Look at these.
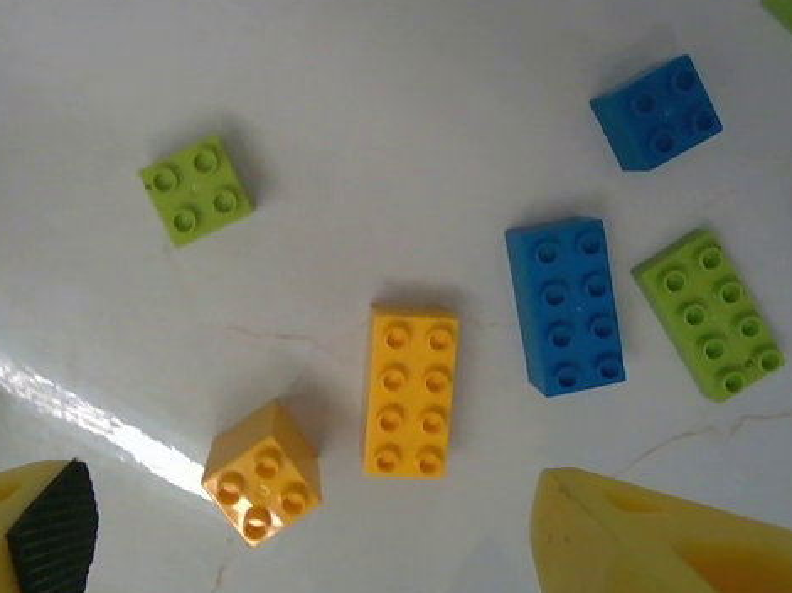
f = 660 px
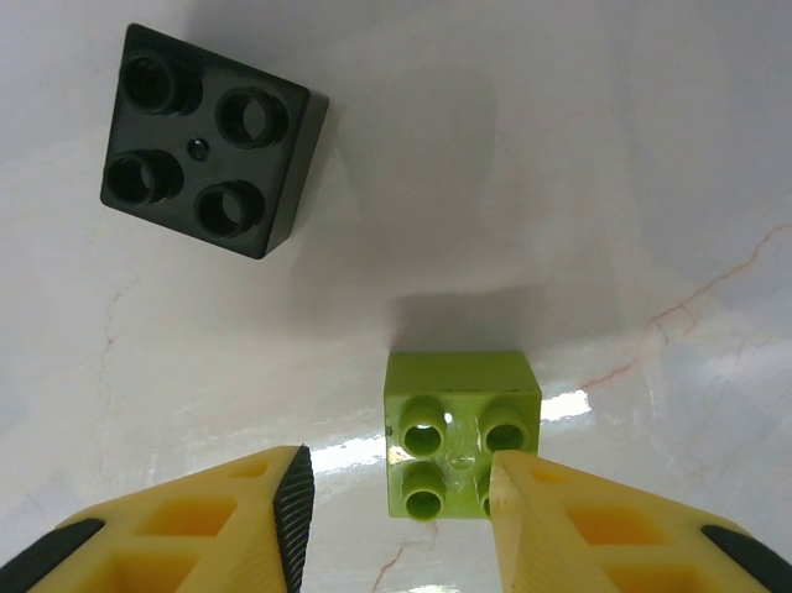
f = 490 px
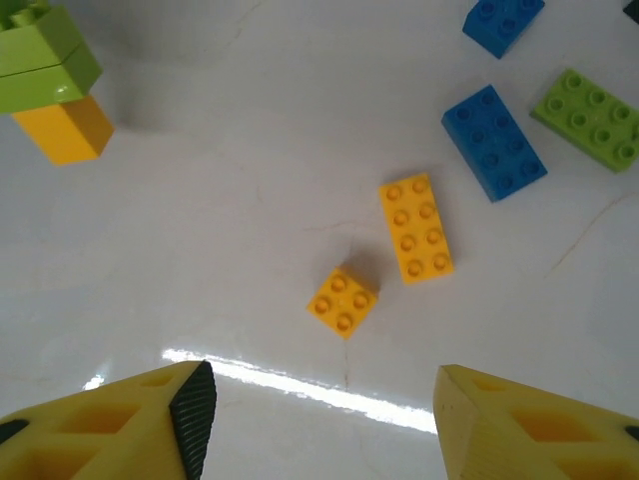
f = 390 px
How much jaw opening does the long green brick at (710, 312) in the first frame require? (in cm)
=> Around 3.4 cm.
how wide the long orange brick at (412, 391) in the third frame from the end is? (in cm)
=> Around 3.3 cm.
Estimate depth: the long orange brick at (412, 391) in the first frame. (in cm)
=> Around 25.0 cm.
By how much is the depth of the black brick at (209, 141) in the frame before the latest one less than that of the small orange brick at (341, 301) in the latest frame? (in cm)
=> 14.9 cm.
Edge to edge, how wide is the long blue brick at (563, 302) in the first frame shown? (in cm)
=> Around 3.5 cm.
